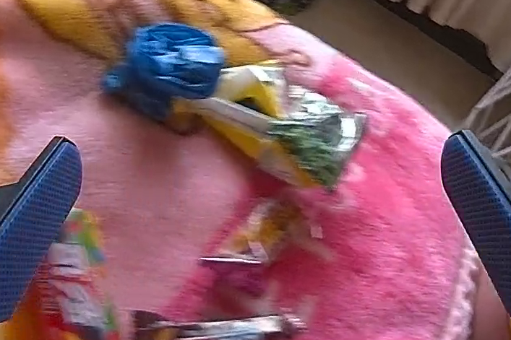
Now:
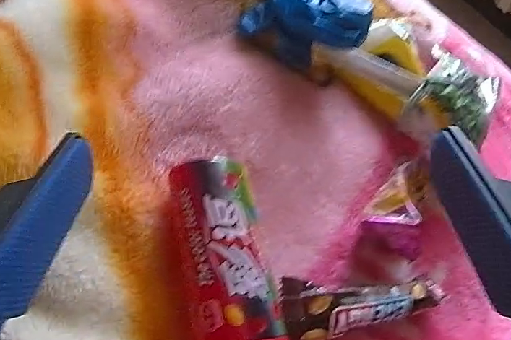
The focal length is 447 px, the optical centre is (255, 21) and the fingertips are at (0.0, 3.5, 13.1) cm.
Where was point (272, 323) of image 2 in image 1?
out of view
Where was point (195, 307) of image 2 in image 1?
[47, 334]
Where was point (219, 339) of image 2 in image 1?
out of view
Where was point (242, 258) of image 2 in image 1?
[80, 293]
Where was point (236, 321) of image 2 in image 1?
out of view
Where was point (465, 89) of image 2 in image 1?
[317, 130]
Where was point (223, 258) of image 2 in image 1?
[61, 292]
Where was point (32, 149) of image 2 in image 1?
out of view
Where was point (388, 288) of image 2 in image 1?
[234, 322]
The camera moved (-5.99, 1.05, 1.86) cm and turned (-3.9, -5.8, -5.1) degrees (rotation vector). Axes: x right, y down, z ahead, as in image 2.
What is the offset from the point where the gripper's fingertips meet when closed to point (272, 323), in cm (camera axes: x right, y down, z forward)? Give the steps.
In image 1: out of view, so can't triangulate
Depth by eye ≈ 12.7 cm
Right of the camera ≈ 0.6 cm
Down from the camera ≈ 10.4 cm
From the fingertips = (right, down, depth) − fingertips = (0.6, 10.4, 12.7) − (0.0, 3.5, 13.1) = (0.6, 6.9, -0.4) cm
Between the fingers? no
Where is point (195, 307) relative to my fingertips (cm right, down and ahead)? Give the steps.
In image 1: (47, 334)
Lens distortion: too large to triangulate
Depth by eye ≈ 12.9 cm
Right of the camera ≈ -2.1 cm
Down from the camera ≈ 9.8 cm
From the fingertips = (right, down, depth) − fingertips = (-2.1, 9.8, 12.9) − (0.0, 3.5, 13.1) = (-2.1, 6.3, -0.2) cm
Between the fingers? no
